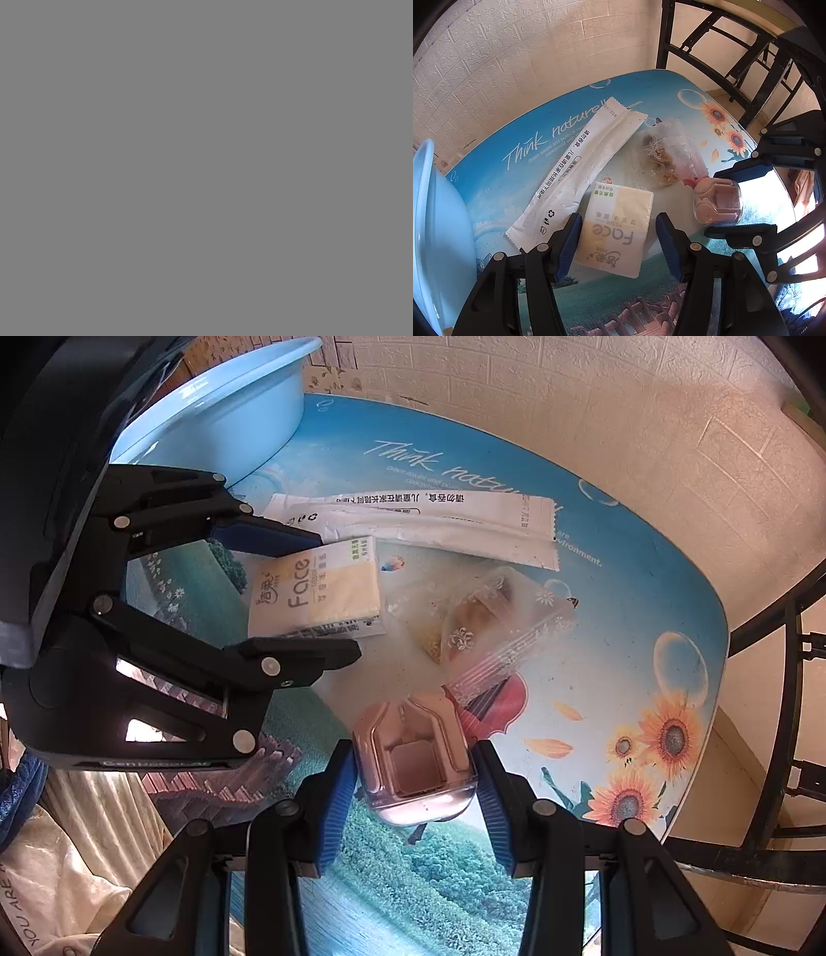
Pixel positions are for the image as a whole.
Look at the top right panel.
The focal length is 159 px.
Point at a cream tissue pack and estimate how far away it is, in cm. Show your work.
Pixel: (617, 224)
Endpoints: (583, 223), (646, 236)
Apparent span = √((646 − 583)² + (236 − 223)²) = 64 px
Real span ≈ 4.4 cm
Depth = focal length × real span / apparent span = 159 × 4.4 / 64 = 10.9 cm
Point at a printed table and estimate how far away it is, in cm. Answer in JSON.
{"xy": [516, 181], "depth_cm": 14.7}
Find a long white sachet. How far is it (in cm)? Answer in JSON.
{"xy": [580, 171], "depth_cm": 13.1}
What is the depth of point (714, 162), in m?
0.147
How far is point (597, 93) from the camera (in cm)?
20.3
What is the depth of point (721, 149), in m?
0.154
